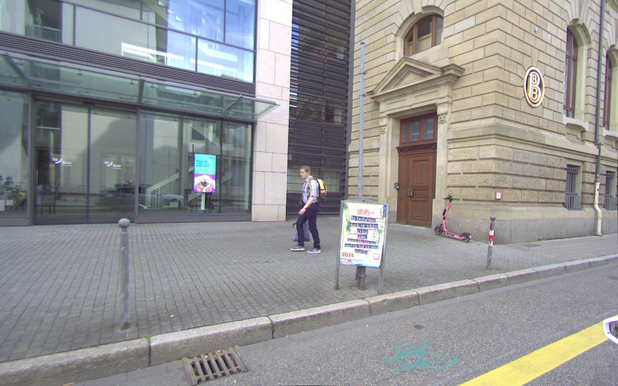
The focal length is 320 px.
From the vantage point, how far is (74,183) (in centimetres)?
2310

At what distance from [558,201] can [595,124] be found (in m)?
3.91

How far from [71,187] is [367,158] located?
22.1 metres

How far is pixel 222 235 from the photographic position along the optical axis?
7690 millimetres

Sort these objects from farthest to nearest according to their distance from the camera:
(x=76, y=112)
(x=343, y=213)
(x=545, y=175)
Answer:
(x=76, y=112)
(x=545, y=175)
(x=343, y=213)

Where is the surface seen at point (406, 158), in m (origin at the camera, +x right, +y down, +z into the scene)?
(3.63, -1.35, 12.09)

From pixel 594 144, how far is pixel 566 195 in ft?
8.90

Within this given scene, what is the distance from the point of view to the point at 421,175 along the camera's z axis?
11.5 meters

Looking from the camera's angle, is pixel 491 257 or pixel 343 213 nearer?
pixel 343 213

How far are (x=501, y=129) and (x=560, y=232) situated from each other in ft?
16.3

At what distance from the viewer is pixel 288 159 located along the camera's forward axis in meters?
12.8

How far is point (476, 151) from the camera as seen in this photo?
30.6ft

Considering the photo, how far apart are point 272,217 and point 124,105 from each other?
18.6ft

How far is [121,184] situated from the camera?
9.37m

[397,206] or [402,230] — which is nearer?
[402,230]

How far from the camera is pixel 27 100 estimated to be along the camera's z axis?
26.5 ft

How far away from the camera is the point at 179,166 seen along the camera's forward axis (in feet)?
93.8

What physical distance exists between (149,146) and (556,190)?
2538 cm

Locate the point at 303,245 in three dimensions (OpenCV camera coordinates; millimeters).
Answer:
(-172, 1073, 6989)

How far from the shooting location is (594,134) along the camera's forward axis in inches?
500

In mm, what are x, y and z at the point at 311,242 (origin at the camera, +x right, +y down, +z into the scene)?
(0, 991, 6877)

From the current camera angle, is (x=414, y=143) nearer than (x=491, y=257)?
No

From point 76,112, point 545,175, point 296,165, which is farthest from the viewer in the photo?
point 76,112
